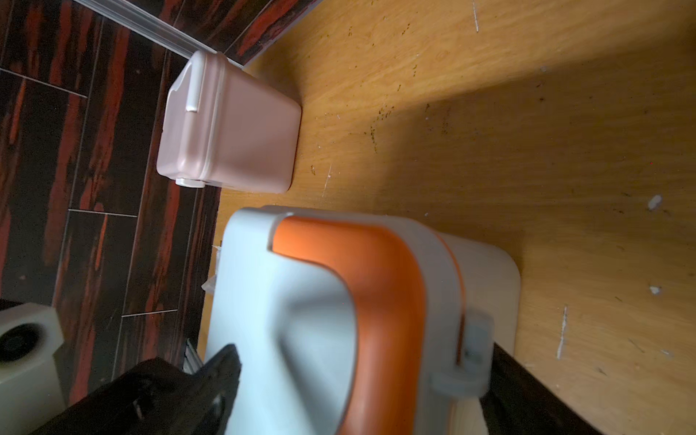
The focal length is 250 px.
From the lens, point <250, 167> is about 356 millimetres away.
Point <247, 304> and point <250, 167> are 260 millimetres apart.
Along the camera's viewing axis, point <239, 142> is 341 millimetres out.
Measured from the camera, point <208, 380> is 83 millimetres away.
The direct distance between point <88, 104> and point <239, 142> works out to 488 millimetres.
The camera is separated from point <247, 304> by 137 millimetres.
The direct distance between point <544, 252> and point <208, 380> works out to 200 millimetres.
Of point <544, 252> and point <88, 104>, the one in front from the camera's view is point <544, 252>.
